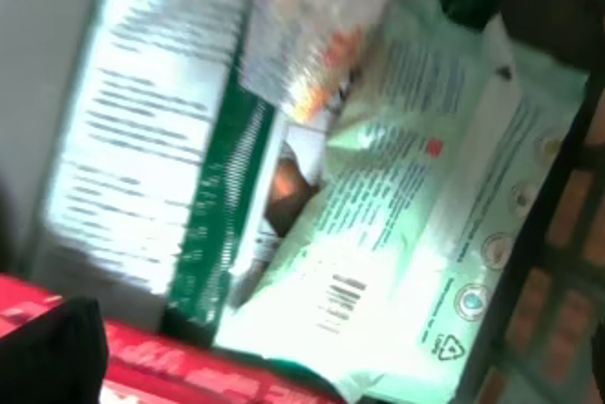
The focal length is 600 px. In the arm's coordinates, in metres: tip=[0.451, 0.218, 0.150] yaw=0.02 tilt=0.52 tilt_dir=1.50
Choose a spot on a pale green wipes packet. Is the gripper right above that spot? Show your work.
Pale green wipes packet: pixel (366, 308)
Spot straight below the gripper: (325, 245)
Gap right in the picture ~ 0.013 m
Gap up in the picture ~ -0.020 m
Picture right, in the arm's axes = (cos(yaw), sin(yaw)) = (cos(0.02), sin(0.02)) = (1.000, 0.020)
Picture up, in the arm's axes = (-sin(yaw), cos(yaw)) = (-0.020, 1.000)
Move = gap right * picture right + gap up * picture up = 0.013 * (1.000, 0.020) + (-0.020) * (-0.020, 1.000) = (0.013, -0.020) m
New position = tip + move = (0.451, 0.218) + (0.013, -0.020) = (0.464, 0.198) m
Length of the move = sqrt(0.013**2 + (-0.020)**2) = 0.024 m
Lined up (within 0.02 m)? 0.024 >= 0.02, so no
